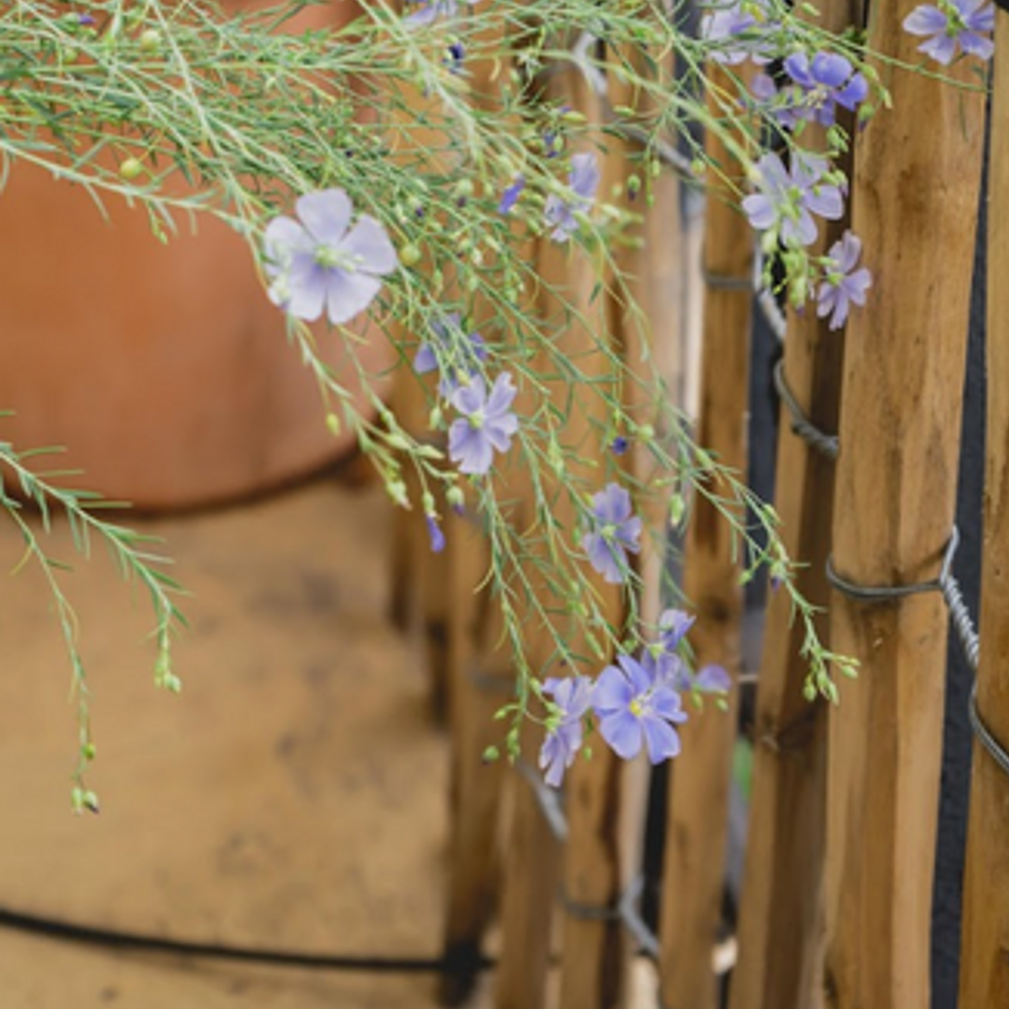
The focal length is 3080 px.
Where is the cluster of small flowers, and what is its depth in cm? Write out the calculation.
Position in the image: (629, 701)
Opposite edges: (540, 753), (716, 663)
Apparent size = √((716 − 540)² + (753 − 663)²) = 198 px
Real size ≈ 4.6 cm
Depth = focal length × real size ÷ apparent size = 3080 × 4.6 ÷ 198 = 71.6 cm
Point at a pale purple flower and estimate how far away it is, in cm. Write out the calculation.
Position in the image: (326, 258)
Opposite edges: (286, 311), (363, 215)
Apparent size = √((363 − 286)² + (311 − 215)²) = 123 px
Real size ≈ 2.4 cm
Depth = focal length × real size ÷ apparent size = 3080 × 2.4 ÷ 123 = 60.1 cm
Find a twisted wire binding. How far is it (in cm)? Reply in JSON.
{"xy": [973, 660], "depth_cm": 79.2}
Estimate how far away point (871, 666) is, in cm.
80.3
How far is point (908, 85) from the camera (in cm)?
75.1
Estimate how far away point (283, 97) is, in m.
0.683
